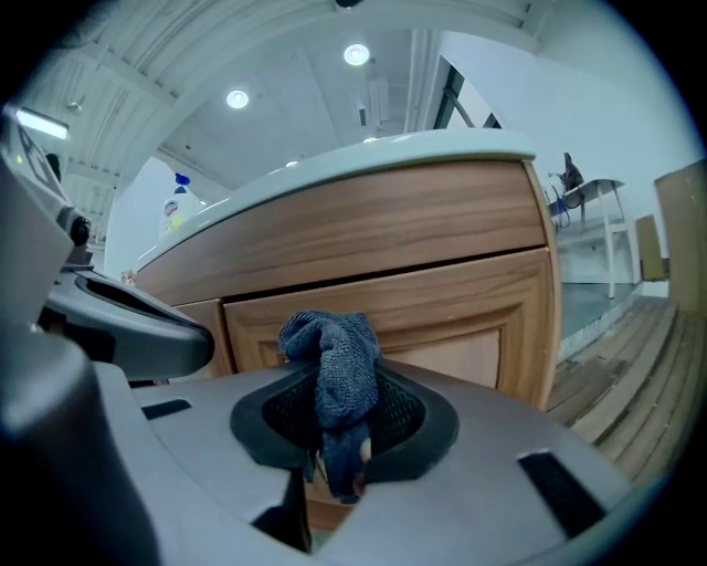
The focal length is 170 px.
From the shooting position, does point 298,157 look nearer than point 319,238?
No

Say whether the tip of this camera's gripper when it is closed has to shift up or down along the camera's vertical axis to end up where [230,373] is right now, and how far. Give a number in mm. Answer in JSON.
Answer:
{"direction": "down", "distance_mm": 37}

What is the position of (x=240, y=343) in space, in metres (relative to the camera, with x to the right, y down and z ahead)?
(-0.096, 0.056, 0.124)

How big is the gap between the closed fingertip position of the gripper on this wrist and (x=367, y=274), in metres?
0.058

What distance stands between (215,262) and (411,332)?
0.568ft

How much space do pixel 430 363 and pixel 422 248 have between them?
8.0 cm

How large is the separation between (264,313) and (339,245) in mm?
77

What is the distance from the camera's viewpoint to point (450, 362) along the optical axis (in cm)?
10.2

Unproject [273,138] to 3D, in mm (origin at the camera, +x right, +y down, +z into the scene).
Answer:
(-2454, -4394, 4042)

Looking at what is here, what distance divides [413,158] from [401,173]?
14mm

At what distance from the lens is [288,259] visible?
0.116 meters

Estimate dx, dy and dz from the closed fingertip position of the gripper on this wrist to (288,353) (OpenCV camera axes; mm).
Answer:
(-34, -4, -7)

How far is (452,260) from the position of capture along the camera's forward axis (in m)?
0.098

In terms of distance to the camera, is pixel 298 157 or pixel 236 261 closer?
pixel 236 261

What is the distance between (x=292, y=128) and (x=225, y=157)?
2510mm

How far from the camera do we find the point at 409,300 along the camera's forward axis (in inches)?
3.99

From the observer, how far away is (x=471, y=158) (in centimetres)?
9.2

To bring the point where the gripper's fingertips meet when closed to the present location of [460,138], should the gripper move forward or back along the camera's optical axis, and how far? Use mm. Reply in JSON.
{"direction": "back", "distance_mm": 19}

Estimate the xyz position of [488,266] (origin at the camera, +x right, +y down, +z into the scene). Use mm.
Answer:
(91, -8, 92)

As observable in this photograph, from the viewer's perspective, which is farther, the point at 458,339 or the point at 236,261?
the point at 236,261

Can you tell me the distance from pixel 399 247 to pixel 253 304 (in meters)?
0.117

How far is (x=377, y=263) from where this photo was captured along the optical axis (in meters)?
0.106

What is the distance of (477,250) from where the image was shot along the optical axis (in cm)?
9.4

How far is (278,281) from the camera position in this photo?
117mm

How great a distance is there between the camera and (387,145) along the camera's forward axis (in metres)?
0.099
